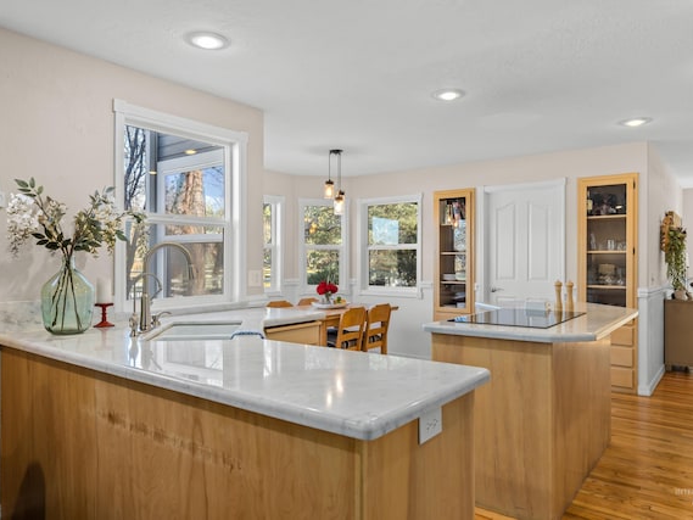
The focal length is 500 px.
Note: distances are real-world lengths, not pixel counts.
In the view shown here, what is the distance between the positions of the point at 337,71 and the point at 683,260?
501 centimetres

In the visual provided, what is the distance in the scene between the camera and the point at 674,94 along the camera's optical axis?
11.0 ft

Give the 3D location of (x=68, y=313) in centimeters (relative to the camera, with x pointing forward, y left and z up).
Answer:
(231, 129, -25)

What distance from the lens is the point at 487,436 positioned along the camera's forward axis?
2.54 metres

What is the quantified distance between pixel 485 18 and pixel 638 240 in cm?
335

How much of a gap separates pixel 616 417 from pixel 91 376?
3.95m

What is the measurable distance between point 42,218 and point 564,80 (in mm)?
3054

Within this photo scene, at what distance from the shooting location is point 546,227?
5.28 m

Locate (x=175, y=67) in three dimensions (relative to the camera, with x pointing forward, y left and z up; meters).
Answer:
(2.88, 0.99, 1.11)

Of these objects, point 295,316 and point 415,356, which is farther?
point 415,356

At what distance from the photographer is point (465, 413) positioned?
1395 mm

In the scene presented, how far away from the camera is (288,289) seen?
6464mm

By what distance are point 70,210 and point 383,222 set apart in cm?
439

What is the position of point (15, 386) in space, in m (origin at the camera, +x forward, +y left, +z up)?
(2.27, 1.51, -0.58)

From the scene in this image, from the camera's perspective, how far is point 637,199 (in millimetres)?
4704

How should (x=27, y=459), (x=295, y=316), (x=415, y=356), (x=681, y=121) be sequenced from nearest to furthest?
(x=27, y=459)
(x=295, y=316)
(x=681, y=121)
(x=415, y=356)

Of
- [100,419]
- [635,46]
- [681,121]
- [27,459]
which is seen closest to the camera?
[100,419]

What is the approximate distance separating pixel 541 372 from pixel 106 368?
74.1 inches

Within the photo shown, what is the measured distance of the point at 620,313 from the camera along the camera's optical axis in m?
3.17

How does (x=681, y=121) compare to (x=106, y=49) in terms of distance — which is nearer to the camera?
(x=106, y=49)

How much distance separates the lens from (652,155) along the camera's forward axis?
15.9 ft

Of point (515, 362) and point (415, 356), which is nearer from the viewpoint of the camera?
point (515, 362)

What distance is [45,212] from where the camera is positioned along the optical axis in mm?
2379
